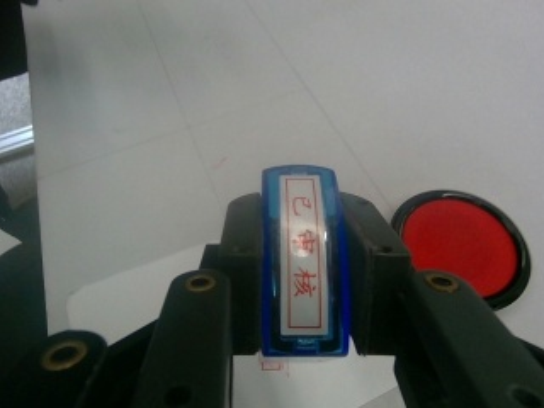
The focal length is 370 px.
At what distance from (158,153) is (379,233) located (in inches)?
7.87

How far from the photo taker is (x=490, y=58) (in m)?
0.283

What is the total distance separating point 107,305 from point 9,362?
0.058 metres

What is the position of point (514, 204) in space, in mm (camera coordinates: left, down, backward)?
(-140, 0, -216)

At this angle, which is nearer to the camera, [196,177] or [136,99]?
[196,177]

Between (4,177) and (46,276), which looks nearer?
(46,276)

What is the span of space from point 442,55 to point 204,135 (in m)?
0.194

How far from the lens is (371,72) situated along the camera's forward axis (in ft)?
0.923

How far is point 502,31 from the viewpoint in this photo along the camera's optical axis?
11.81 inches

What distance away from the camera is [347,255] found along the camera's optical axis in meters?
0.087

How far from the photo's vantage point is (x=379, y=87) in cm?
27.2

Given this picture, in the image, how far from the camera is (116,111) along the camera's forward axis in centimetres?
27.3

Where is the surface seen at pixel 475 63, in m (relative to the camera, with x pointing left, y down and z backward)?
(-0.154, -0.106, -0.281)

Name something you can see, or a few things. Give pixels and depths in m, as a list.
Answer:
- blue stamp (305, 262): 0.086 m

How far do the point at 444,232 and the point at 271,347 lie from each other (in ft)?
0.478

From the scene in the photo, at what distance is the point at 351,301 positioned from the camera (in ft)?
0.276

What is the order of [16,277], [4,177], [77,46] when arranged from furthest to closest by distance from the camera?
[4,177], [77,46], [16,277]

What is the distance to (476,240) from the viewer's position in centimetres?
19.2
